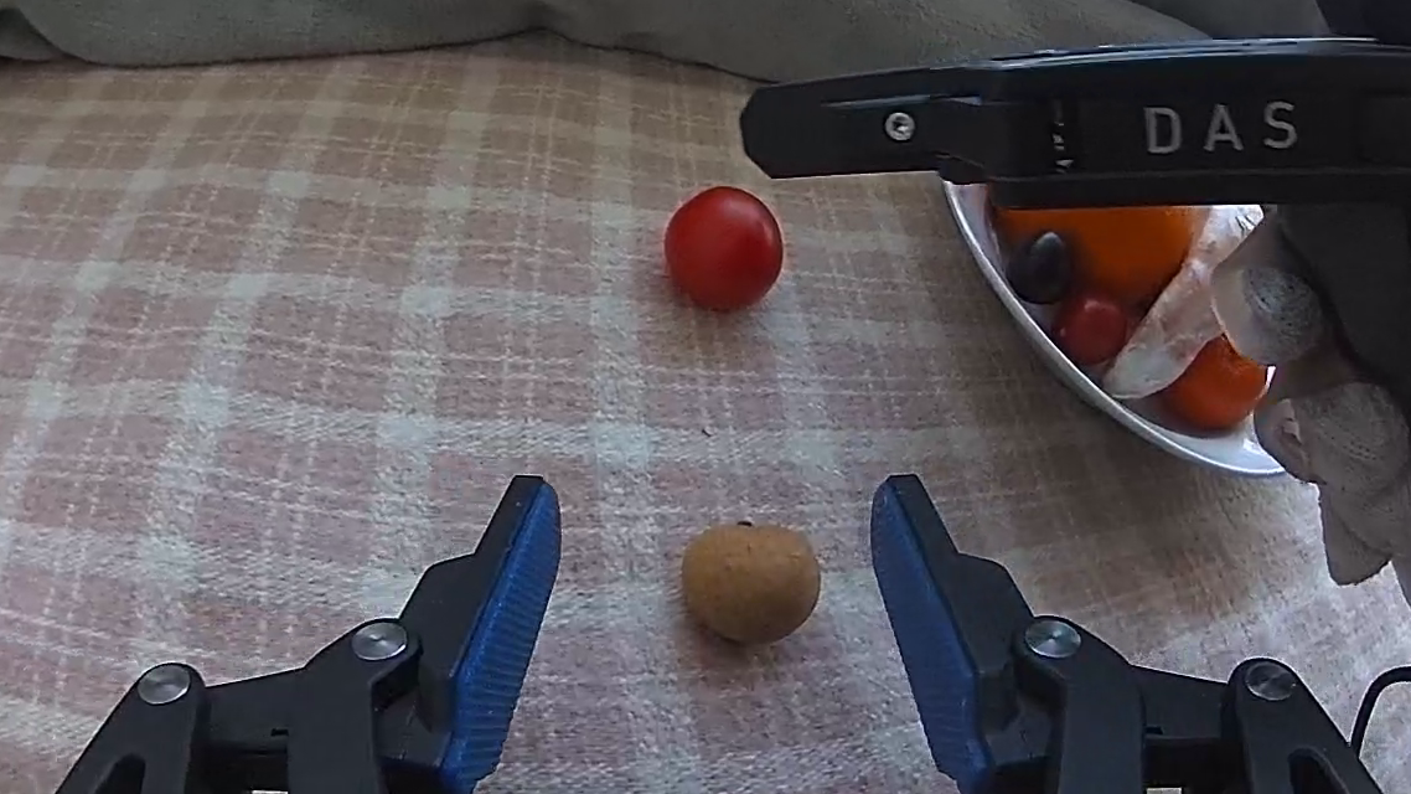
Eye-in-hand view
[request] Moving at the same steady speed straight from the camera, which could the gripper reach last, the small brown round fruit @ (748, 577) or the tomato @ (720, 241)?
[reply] the tomato
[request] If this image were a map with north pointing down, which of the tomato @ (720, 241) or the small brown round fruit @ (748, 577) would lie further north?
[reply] the small brown round fruit
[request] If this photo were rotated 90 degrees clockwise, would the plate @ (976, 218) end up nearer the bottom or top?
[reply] bottom
